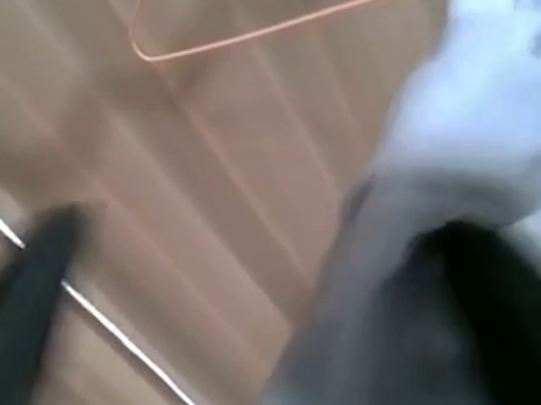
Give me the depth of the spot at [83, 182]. approximately 61.1 cm
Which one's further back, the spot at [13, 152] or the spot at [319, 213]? the spot at [319, 213]
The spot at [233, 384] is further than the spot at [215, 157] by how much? approximately 15.0 cm
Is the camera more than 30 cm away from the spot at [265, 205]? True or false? true
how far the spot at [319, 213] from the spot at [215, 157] approximately 18.0 cm
